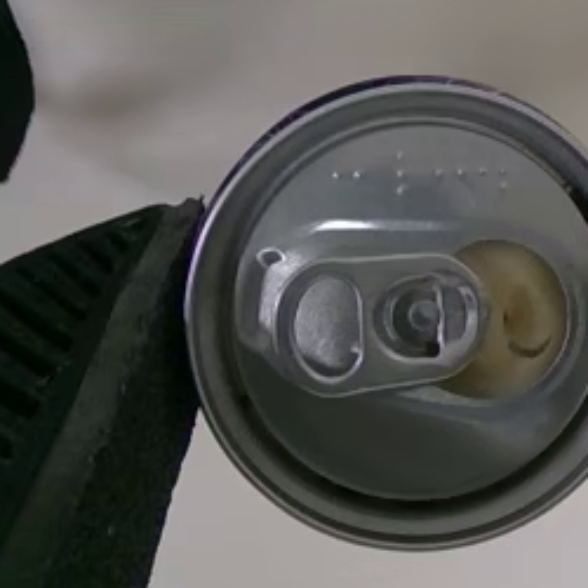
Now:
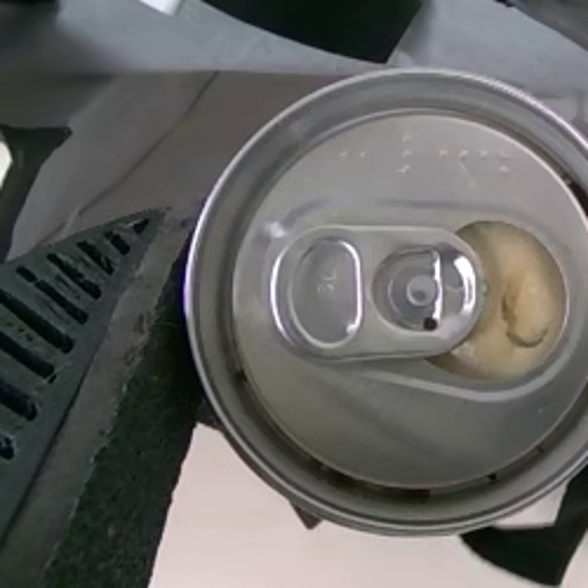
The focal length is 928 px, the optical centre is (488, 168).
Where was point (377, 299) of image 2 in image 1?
moved
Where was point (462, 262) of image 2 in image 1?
moved
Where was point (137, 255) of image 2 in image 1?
on the gripper
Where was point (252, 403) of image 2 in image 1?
on the gripper
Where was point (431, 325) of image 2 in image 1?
moved
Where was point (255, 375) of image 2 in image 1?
moved
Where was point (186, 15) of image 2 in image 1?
out of view
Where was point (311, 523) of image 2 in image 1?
out of view
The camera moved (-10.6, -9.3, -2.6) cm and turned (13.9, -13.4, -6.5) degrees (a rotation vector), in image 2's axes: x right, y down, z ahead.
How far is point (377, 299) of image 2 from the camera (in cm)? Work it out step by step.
In image 1: it moved, so can't triangulate
Estimated depth: about 10.5 cm
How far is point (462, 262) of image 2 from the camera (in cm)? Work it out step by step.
In image 1: it moved, so can't triangulate
Estimated depth: about 10.6 cm
